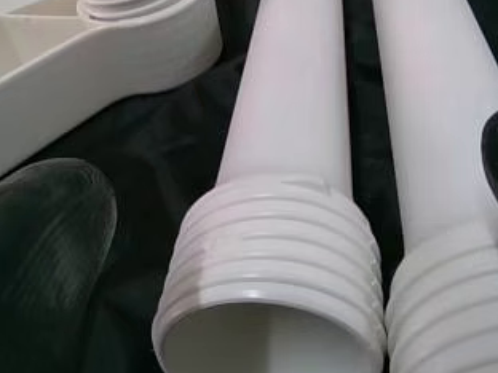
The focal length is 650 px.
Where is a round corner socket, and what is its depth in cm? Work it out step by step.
Location: (315, 361)
Endpoints: (162, 298), (382, 298)
Span in the image = 382 − 162 = 220 px
True span ≈ 3.9 cm
Depth = focal length × true span ÷ span in the image = 650 × 3.9 ÷ 220 = 11.5 cm
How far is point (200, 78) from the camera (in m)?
0.22
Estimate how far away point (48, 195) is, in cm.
8.1
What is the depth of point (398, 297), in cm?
11.0
